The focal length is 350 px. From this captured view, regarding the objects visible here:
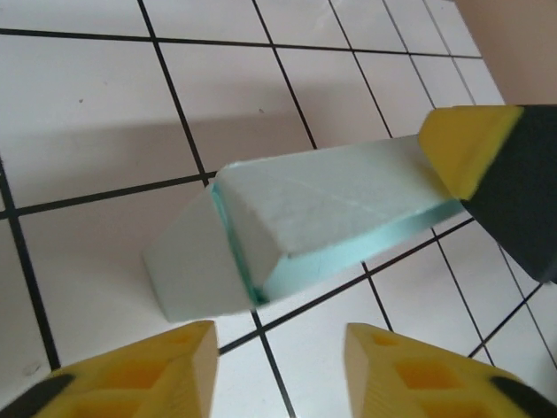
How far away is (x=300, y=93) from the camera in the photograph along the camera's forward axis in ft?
0.950

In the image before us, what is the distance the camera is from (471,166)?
0.116 metres

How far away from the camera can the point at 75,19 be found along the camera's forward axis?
20.8 centimetres

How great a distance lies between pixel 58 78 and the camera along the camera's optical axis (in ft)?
0.630

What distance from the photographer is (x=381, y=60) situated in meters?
0.370

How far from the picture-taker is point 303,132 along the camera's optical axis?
0.277 m

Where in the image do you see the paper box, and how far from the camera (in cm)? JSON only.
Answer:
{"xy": [321, 219], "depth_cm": 9.7}

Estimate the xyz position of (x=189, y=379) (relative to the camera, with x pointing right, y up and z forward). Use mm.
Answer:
(-17, -33, 67)

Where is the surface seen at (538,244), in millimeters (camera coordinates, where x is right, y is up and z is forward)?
(81, -11, 108)

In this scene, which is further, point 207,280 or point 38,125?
point 38,125

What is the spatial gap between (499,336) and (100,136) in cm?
36.9

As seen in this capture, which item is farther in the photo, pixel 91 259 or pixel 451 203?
pixel 91 259

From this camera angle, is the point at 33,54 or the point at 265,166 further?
the point at 33,54

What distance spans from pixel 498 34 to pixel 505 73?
0.063 m

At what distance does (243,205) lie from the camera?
0.096m

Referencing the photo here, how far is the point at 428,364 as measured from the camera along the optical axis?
7.2 centimetres

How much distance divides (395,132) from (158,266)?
26.5cm

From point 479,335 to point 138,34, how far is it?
14.32 inches
